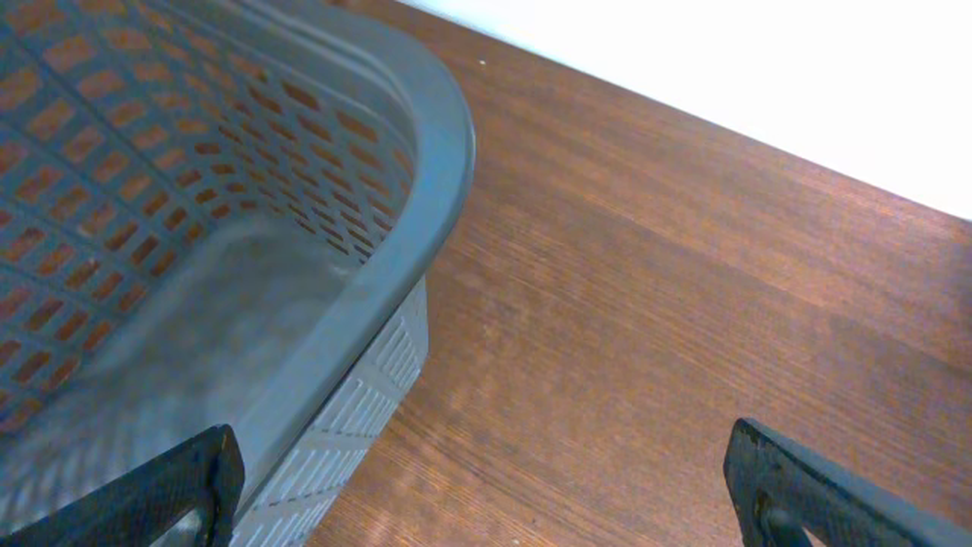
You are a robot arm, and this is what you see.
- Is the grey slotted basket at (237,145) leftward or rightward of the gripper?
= left
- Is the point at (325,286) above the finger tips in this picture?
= yes
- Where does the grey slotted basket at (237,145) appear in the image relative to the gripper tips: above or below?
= above
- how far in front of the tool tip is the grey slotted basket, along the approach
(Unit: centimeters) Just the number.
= 29.5
